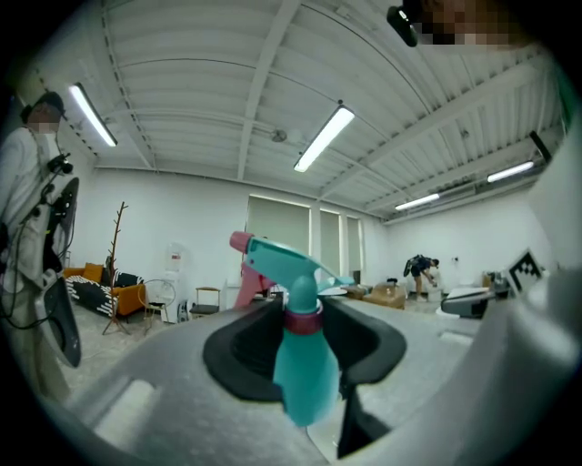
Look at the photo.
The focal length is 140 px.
Pick the nearer of the point at (249,143) and the point at (348,213).
Of the point at (249,143) and the point at (348,213), the lower depth value goes to the point at (249,143).
Is it the point at (235,131) or the point at (198,278) that's closer to the camera?
The point at (235,131) and the point at (198,278) differ in depth, and the closer of them is the point at (235,131).
I'm wondering how far the point at (358,123) is from the point at (249,143).
The segment joining the point at (249,143) and the point at (358,123) has a length of 1.49 m.
Range to the point at (222,217)?
The point at (222,217) is at a depth of 2.32 m.
